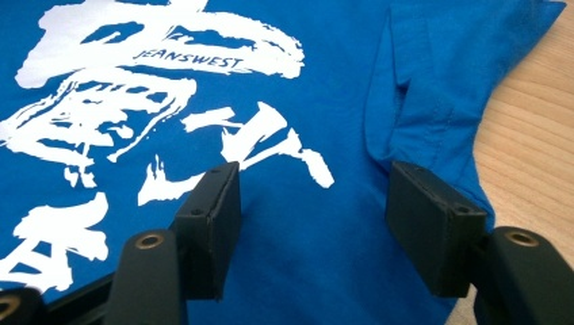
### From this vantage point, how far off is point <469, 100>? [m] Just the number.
0.119

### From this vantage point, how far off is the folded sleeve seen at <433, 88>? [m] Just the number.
0.126

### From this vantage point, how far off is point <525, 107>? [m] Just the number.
0.135

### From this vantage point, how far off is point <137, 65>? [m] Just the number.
0.150

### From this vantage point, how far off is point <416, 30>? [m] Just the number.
0.157

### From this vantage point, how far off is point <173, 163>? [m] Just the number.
0.119

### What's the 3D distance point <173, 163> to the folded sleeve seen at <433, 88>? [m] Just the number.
0.114

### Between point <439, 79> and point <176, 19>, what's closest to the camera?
point <439, 79>

